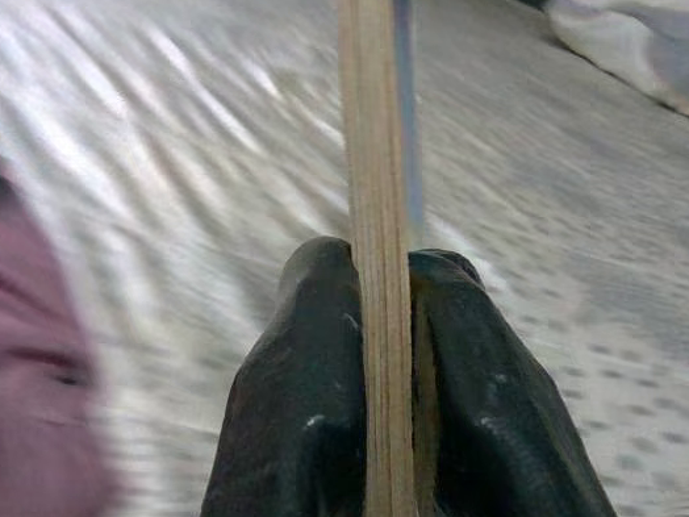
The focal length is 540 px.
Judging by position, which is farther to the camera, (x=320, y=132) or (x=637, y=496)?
(x=320, y=132)

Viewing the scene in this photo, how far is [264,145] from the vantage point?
364 millimetres

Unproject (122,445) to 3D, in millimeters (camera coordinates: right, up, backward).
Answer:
(-69, -58, -170)

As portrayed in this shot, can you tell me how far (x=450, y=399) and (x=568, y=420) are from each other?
0.048 feet

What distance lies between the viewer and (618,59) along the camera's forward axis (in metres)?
0.91

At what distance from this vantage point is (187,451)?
17.4 cm

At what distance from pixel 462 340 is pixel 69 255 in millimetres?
216

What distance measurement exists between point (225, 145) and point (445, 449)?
0.32 m

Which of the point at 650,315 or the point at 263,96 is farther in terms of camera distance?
the point at 263,96

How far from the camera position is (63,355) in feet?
0.59

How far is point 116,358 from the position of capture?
19.6 centimetres

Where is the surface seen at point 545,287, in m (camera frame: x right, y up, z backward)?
(0.117, -0.017, -0.316)

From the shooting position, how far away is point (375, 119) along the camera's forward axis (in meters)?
0.07

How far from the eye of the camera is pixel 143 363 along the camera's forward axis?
19.8cm

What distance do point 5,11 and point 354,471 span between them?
19.74 inches

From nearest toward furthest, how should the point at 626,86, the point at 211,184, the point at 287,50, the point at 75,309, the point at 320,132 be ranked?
1. the point at 75,309
2. the point at 211,184
3. the point at 320,132
4. the point at 287,50
5. the point at 626,86

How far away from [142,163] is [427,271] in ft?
0.89

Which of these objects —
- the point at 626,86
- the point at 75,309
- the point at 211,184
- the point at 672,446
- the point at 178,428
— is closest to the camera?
the point at 178,428

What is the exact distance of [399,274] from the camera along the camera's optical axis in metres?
0.07

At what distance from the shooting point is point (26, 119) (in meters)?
0.31

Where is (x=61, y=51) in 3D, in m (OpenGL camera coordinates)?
(-0.209, 0.152, -0.388)

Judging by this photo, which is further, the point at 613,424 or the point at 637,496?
the point at 613,424

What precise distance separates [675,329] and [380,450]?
0.31 m
